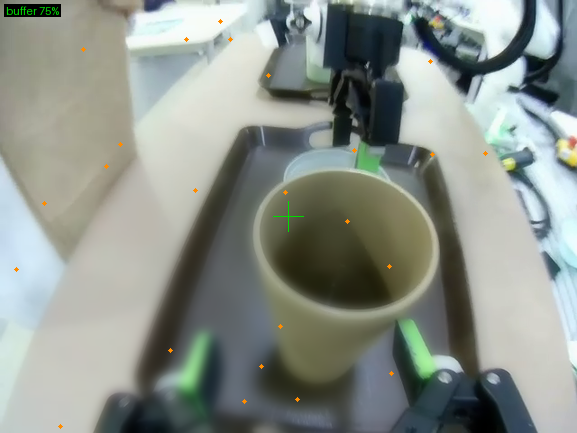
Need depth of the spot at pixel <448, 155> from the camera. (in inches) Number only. 19.0
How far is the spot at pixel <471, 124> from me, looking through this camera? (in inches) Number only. 22.1
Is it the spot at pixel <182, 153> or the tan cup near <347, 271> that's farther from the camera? spot at pixel <182, 153>
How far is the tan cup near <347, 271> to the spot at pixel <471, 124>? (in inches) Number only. 20.0
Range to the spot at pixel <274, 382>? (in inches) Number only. 9.8
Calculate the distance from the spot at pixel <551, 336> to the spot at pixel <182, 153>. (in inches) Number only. 21.5
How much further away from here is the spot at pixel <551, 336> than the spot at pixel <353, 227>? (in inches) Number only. 2.6
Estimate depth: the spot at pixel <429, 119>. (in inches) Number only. 22.1
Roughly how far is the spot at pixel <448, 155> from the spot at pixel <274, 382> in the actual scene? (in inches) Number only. 17.0
